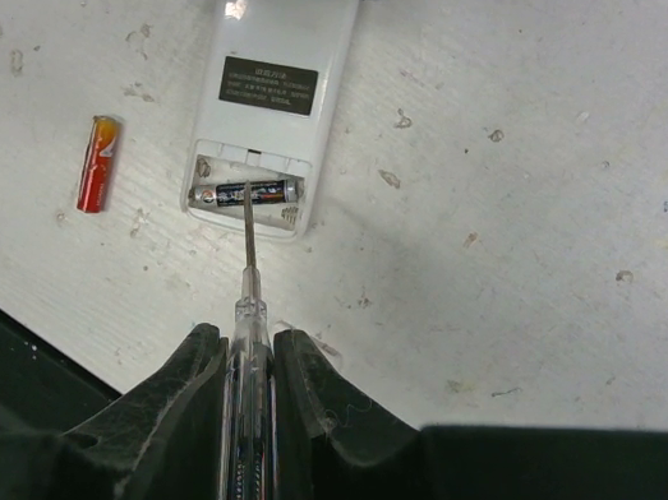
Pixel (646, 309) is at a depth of twenty-four centimetres.
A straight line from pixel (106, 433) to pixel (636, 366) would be twenty-four centimetres long.
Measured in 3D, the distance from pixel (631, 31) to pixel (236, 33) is fifteen centimetres.
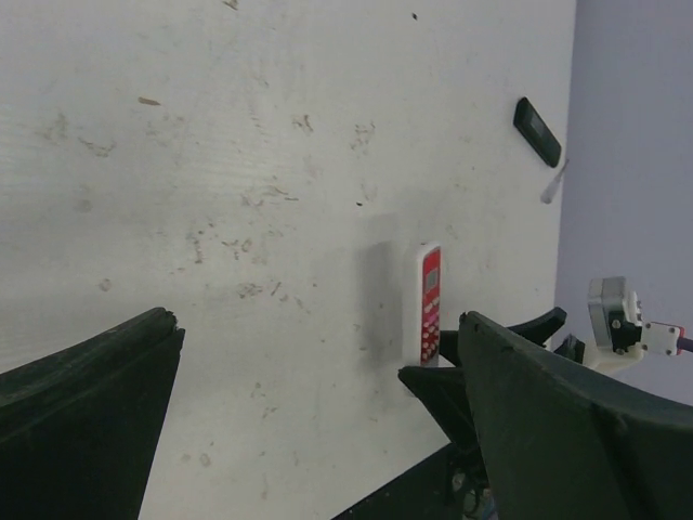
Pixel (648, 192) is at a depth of seventy-six centimetres.
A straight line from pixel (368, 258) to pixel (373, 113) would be thirteen centimetres long.
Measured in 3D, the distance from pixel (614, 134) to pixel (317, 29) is sixty-two centimetres.
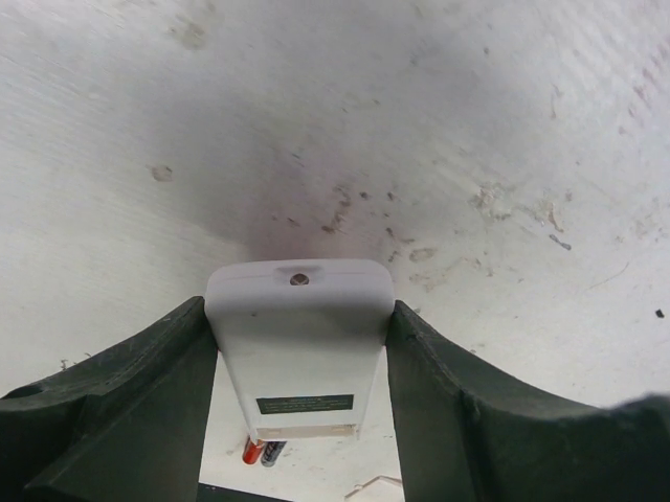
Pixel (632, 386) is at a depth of twenty-six centimetres.
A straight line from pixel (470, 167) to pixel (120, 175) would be twelve centimetres long.
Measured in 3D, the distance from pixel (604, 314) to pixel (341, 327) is fifteen centimetres.
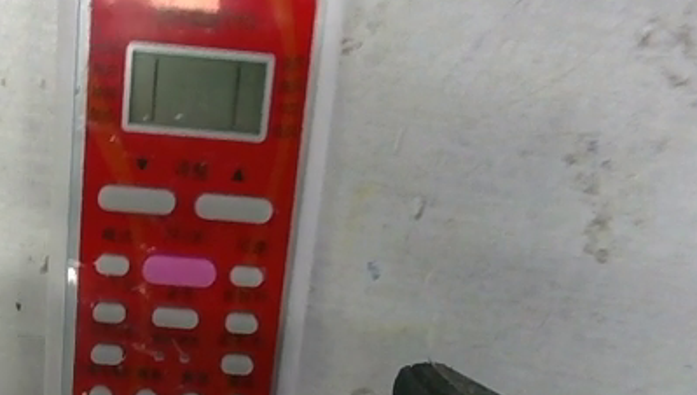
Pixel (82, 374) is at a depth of fifteen centimetres.
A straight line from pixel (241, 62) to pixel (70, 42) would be four centimetres long.
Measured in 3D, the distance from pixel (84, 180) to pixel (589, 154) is eleven centimetres.
